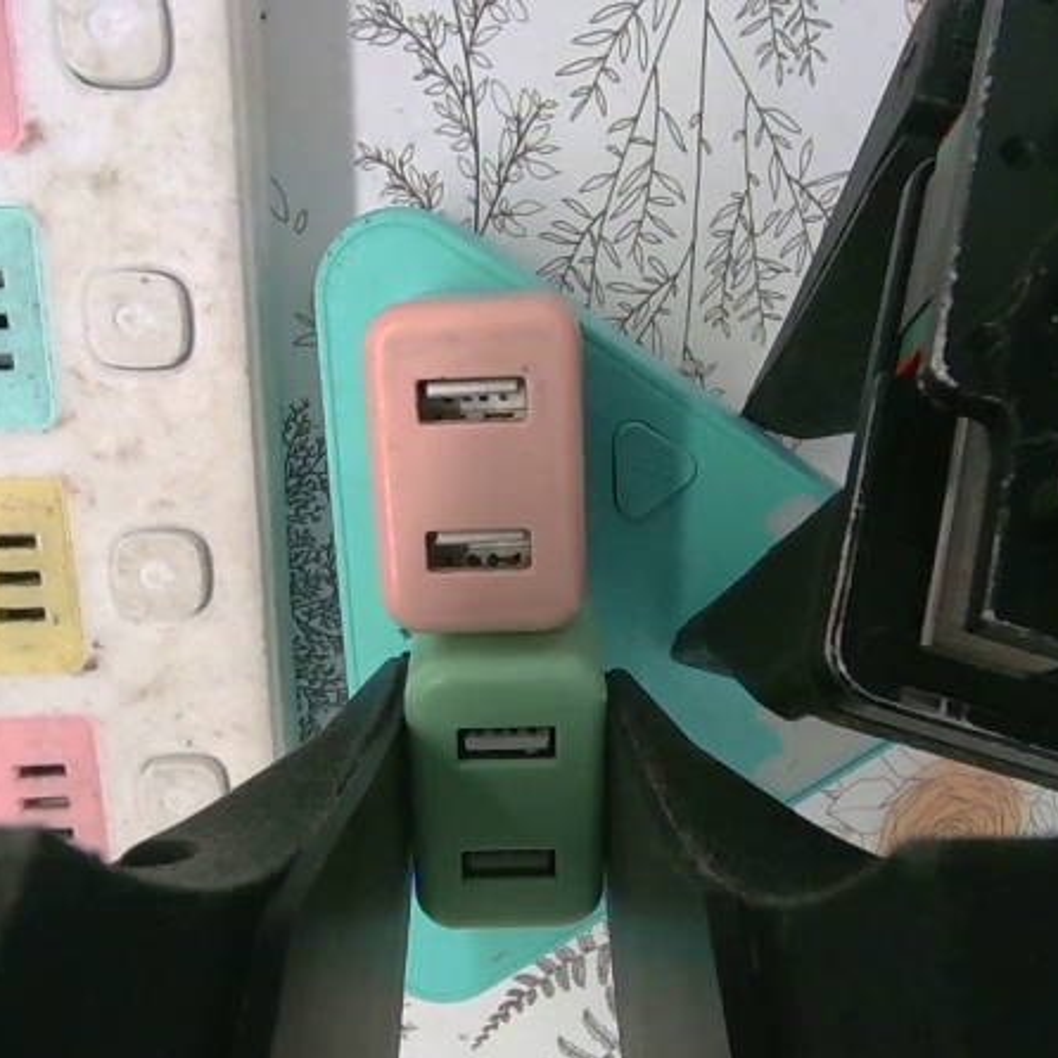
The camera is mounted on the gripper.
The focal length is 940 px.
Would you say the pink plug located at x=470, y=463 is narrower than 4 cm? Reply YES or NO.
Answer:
YES.
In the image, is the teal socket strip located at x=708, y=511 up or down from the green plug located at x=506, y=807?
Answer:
Up.
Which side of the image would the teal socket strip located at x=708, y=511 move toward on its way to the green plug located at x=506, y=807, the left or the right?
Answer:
Left.
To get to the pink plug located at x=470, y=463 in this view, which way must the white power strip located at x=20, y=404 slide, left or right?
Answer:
Right.
